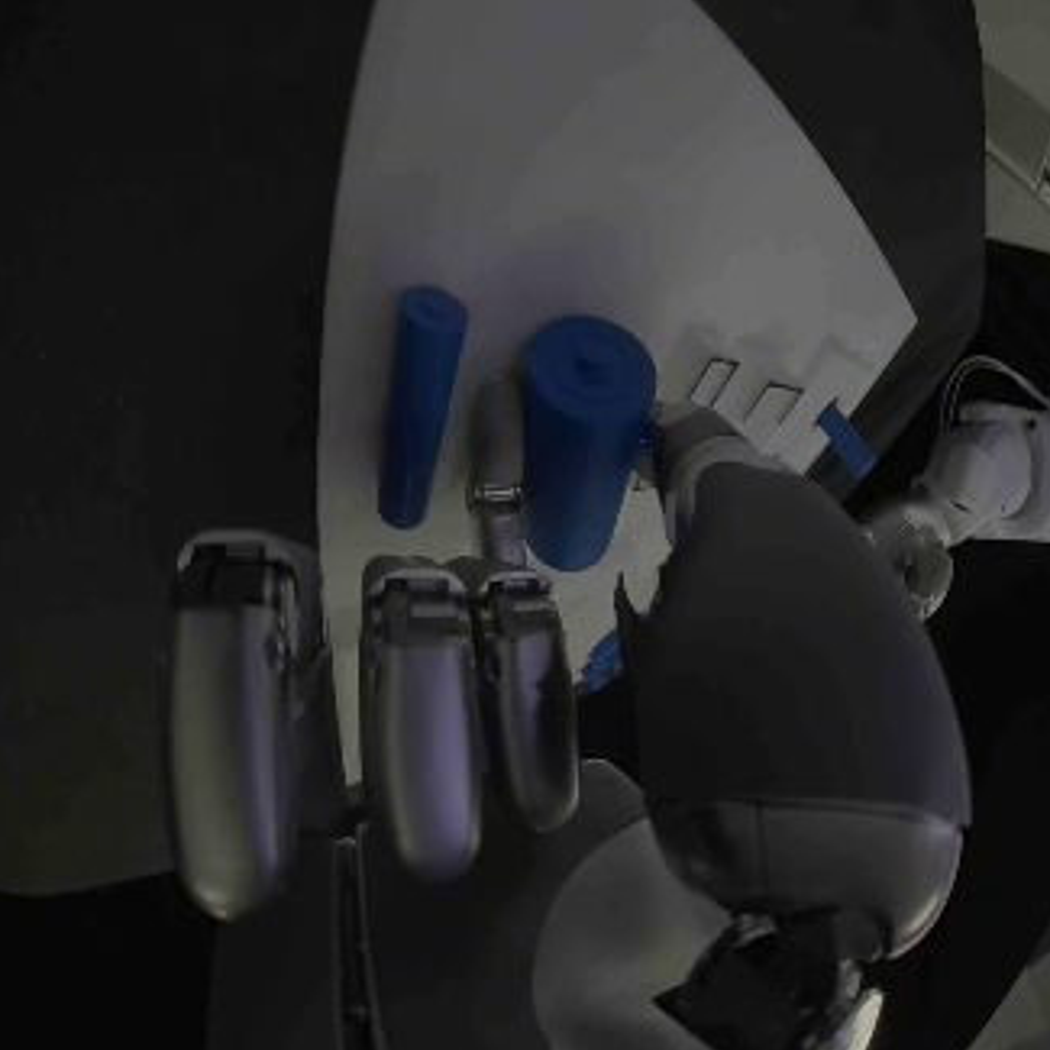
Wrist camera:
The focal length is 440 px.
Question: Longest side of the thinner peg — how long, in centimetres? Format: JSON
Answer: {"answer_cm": 4.9}

